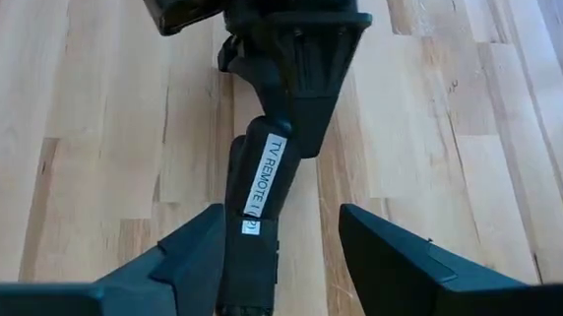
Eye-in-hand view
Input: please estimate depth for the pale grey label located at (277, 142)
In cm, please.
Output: About 20.8cm.
